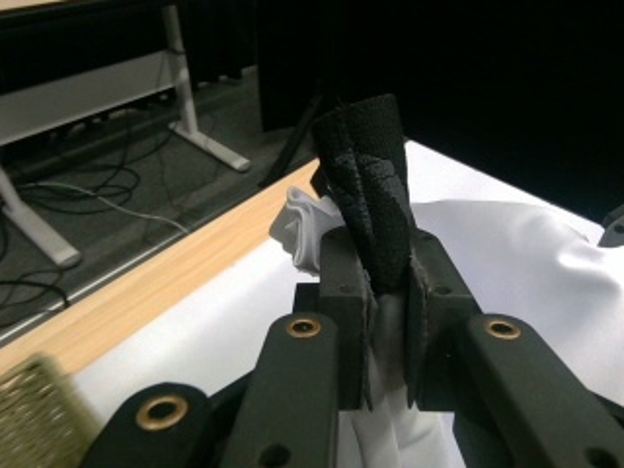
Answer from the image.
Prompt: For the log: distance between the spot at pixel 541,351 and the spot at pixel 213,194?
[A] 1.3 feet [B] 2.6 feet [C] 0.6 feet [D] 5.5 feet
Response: [D] 5.5 feet

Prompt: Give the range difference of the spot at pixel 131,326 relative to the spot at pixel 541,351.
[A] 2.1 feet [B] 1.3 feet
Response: [B] 1.3 feet

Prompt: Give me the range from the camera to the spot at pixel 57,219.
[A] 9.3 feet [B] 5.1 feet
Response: [B] 5.1 feet

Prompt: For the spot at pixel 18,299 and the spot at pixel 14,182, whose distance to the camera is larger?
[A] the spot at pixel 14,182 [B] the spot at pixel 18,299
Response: [A] the spot at pixel 14,182

